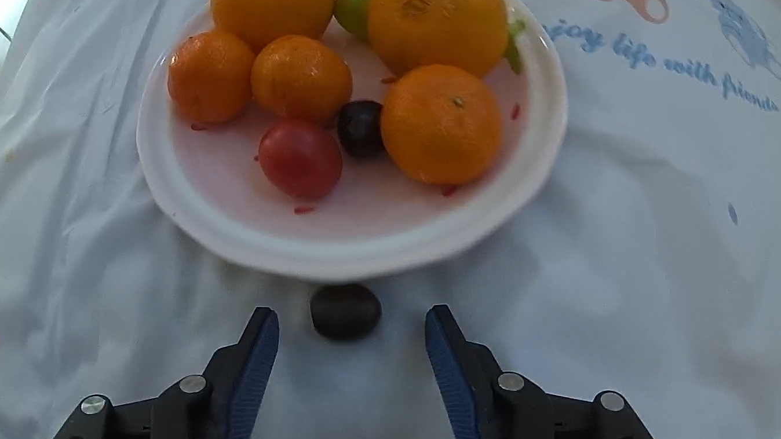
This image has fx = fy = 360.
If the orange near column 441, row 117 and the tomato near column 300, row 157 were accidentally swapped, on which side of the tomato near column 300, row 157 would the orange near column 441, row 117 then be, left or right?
left
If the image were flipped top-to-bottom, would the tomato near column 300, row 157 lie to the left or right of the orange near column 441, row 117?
left
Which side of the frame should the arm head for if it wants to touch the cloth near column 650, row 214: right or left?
right
